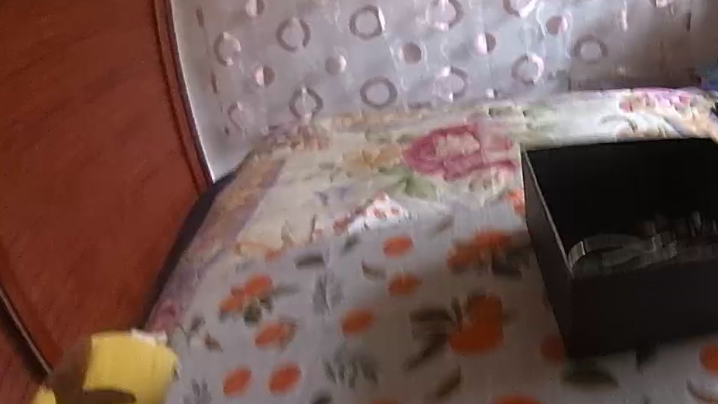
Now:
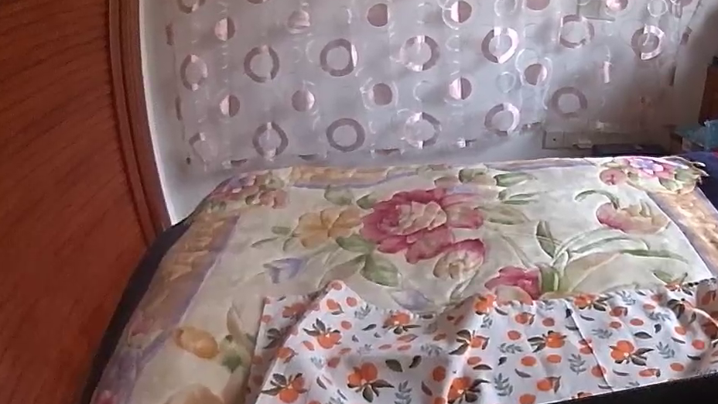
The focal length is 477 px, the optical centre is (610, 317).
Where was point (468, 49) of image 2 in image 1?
[490, 7]
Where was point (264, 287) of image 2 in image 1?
[315, 209]
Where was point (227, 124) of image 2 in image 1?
[263, 93]
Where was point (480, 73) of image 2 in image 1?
[504, 27]
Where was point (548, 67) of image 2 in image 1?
[568, 18]
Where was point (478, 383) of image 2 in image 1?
hidden
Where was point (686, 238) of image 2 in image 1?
hidden
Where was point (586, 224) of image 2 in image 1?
hidden
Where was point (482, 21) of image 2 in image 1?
out of view
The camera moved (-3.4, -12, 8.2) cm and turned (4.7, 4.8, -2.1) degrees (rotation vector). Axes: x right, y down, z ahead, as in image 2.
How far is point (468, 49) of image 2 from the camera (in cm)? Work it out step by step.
Match in image 1: (490, 7)
Lens distortion: too large to triangulate
Depth by eye ≈ 158.6 cm
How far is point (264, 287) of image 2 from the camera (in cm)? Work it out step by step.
Match in image 1: (315, 209)
Lens distortion: too large to triangulate
Depth by eye ≈ 68.0 cm
